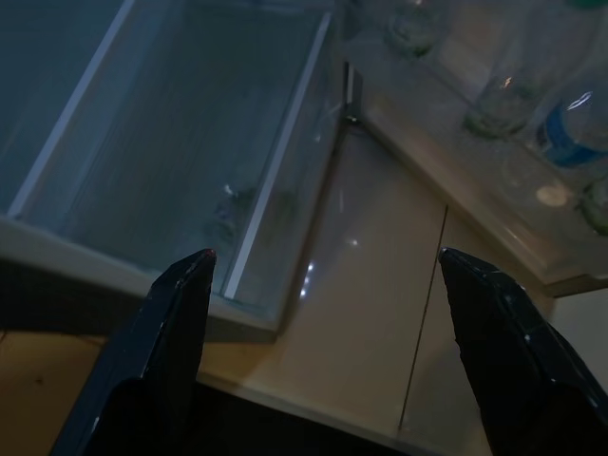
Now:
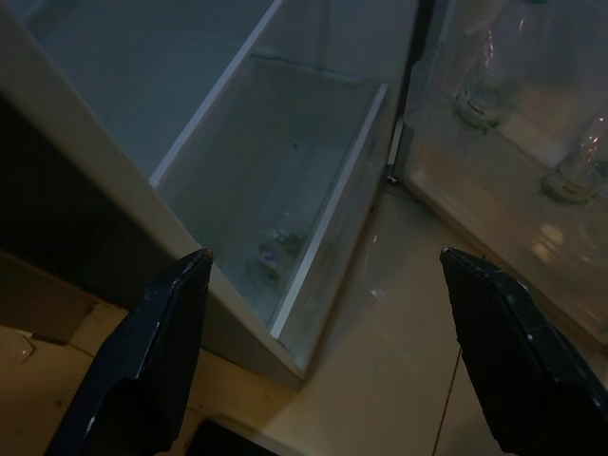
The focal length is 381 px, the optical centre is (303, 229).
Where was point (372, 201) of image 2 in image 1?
[333, 144]
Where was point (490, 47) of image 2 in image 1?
out of view
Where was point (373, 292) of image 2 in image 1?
[341, 237]
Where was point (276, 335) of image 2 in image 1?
[231, 295]
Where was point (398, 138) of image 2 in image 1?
[352, 73]
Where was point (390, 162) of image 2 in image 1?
[349, 101]
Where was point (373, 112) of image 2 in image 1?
[317, 47]
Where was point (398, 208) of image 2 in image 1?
[360, 149]
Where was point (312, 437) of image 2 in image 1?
[292, 384]
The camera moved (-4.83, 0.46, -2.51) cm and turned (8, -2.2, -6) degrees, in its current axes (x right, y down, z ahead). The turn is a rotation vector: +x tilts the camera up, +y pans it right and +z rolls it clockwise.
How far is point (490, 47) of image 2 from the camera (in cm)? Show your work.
In image 1: out of view, so can't triangulate
Depth by eye ≈ 42.9 cm
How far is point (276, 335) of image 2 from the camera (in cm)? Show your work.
In image 1: (231, 295)
Lens distortion: small
Corrected for the turn = (231, 295) rotated by (-8, 2.2, 6) degrees = (234, 343)
Parallax in x = 234 - 276 = -42 px
Pixels from centre = 234 - 303 = -69 px
Depth = (focal length · move right - pixels from centre · move ahead) / parallax = (381 · (-4.83) - (-69) · (-2.51)) / (-42) = (-1840.23 - 173.19) / (-42) = -2013.42 / (-42) = 47.9 cm
